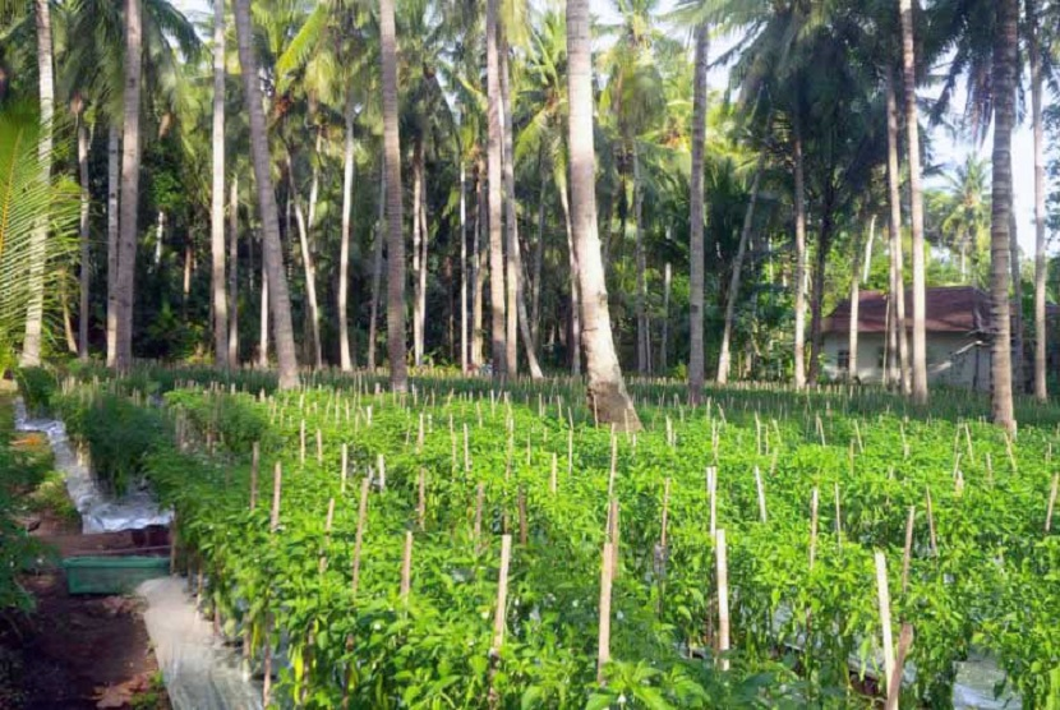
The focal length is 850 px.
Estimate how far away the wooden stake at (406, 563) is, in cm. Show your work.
Opposite edges: (409, 530), (404, 597)
Actual size ≈ 30.4 cm
Apparent size = √((409 - 404)² + (597 - 530)²) = 67 px
Depth = focal length · actual size / apparent size = 850 · 30.4 / 67 = 385.7 cm
